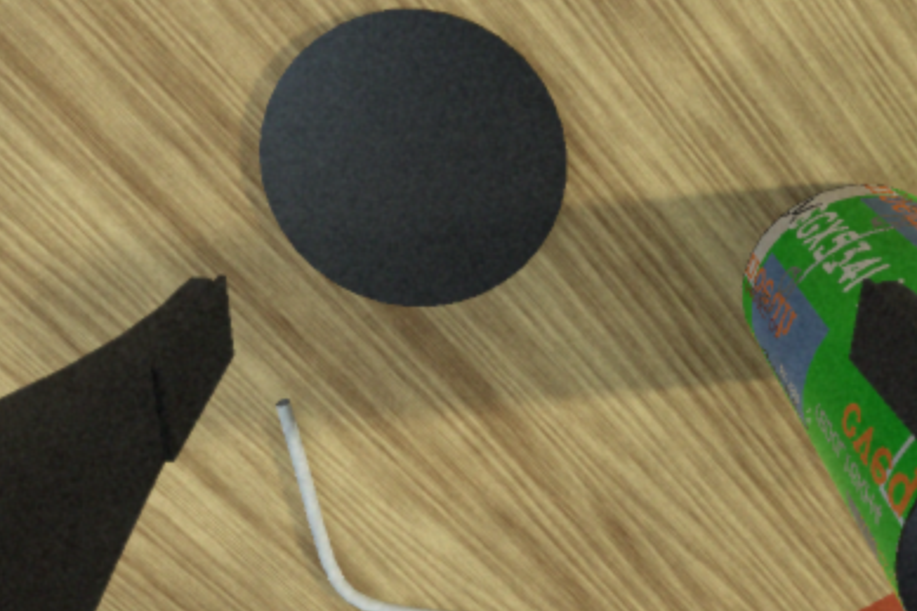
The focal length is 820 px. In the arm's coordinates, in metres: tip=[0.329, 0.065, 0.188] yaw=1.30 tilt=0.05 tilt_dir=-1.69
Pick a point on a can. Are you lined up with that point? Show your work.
Can: at (863, 435)
Spot straight below the gripper: (532, 123)
Offset right in the picture: about 0.068 m
Offset up in the picture: about -0.042 m
Picture right, in the arm's axes = (cos(yaw), sin(yaw)) = (cos(1.30), sin(1.30)) = (0.267, 0.964)
Picture up, in the arm's axes = (-sin(yaw), cos(yaw)) = (-0.964, 0.267)
Move = offset right * picture right + offset up * picture up = 0.068 * (0.267, 0.964) + (-0.042) * (-0.964, 0.267) = (0.059, 0.054) m
New position = tip + move = (0.329, 0.065) + (0.059, 0.054) = (0.388, 0.119) m
Distance to move = sqrt(0.059^2 + 0.054^2) = 0.080 m
Lined up (within 0.02 m)? 0.080 >= 0.02, so no
